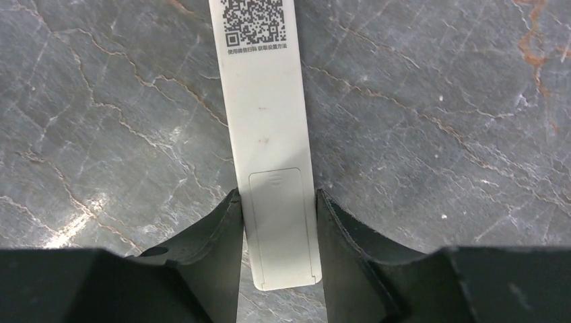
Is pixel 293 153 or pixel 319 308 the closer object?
pixel 293 153

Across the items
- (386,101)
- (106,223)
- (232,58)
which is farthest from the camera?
(106,223)

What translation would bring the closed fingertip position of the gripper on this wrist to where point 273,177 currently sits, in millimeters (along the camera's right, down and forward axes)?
(-3, -10, -16)

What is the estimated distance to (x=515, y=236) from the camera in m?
0.157

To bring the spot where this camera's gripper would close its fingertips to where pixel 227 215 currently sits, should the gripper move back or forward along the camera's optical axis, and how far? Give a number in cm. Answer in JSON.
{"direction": "back", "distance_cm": 4.4}

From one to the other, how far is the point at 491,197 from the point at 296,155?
0.357 ft

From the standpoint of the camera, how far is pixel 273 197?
5.33 inches

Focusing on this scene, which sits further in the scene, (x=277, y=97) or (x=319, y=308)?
(x=319, y=308)

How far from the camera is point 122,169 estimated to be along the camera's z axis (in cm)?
16.1

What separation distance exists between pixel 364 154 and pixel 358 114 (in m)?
0.021

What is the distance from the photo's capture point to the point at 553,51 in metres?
0.138

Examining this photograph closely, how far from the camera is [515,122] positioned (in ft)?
0.476

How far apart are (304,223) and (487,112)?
0.107 meters

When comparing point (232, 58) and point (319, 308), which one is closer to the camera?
point (232, 58)

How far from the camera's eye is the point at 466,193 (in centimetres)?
15.3

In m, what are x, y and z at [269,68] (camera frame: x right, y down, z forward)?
(-0.006, -0.040, 0.125)

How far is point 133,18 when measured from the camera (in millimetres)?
144

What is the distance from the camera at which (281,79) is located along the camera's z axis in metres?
0.126

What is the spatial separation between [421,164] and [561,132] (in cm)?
7.0

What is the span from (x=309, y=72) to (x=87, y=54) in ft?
0.376

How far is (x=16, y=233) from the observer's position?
0.172 metres

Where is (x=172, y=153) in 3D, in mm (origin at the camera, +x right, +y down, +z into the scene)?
(-61, -4, 157)

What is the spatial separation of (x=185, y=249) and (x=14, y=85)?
15.7cm

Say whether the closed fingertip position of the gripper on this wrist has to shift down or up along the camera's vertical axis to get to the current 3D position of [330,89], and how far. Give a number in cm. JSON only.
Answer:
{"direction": "up", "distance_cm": 5.4}

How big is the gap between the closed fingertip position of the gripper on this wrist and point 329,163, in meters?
0.031

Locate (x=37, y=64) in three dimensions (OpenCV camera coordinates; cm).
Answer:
(-13.0, -5.1, 15.1)

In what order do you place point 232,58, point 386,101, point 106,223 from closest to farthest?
point 232,58, point 386,101, point 106,223
